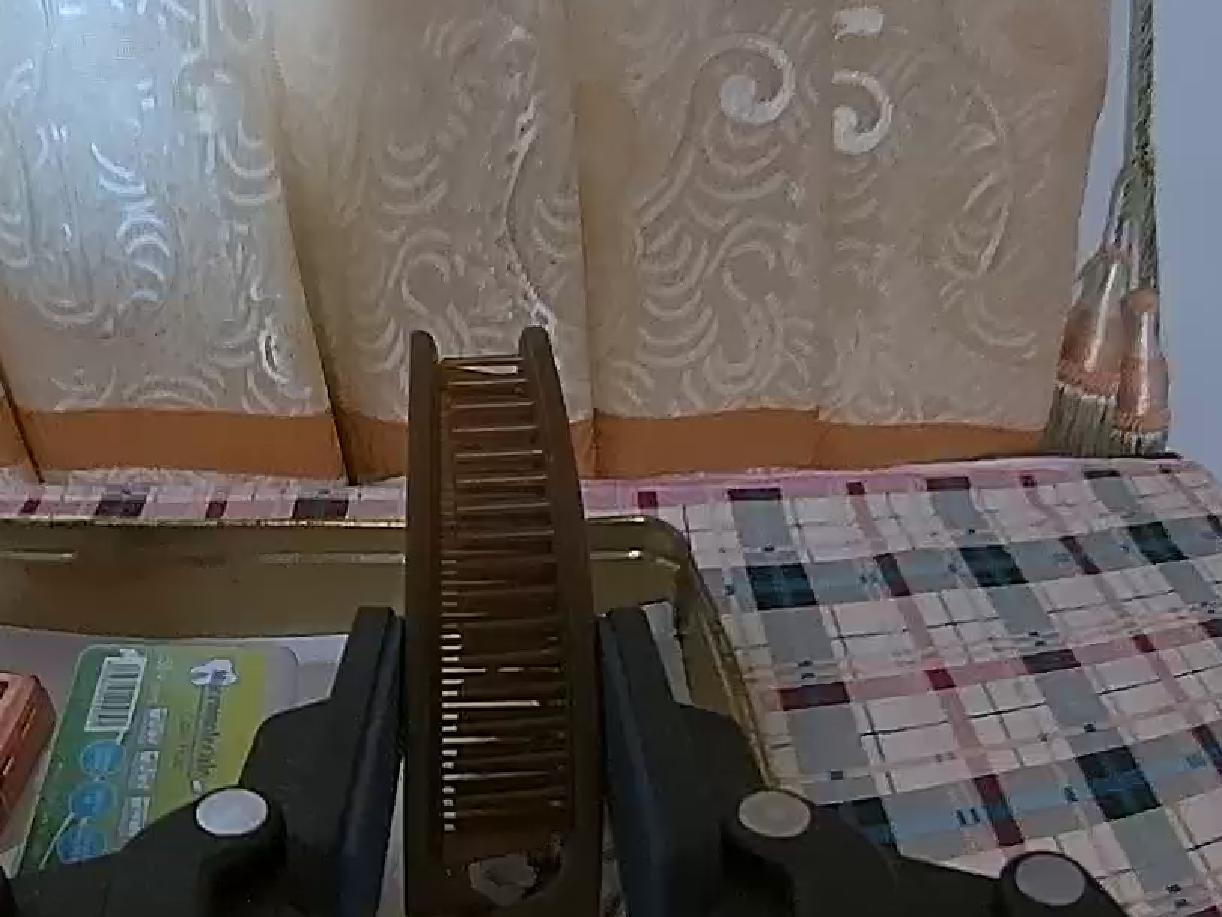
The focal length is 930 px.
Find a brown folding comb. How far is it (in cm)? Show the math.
Pixel: (501, 634)
Edge pixels: (407, 655), (595, 655)
Apparent size = 595 − 407 = 188 px
True size ≈ 2.3 cm
Distance from the camera = focal length × true size ÷ apparent size = 930 × 2.3 ÷ 188 = 11.4 cm
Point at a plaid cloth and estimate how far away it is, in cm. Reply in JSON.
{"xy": [1096, 661], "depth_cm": 24.4}
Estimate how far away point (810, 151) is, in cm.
29.8
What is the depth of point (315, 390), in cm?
35.8
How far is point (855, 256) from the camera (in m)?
0.319
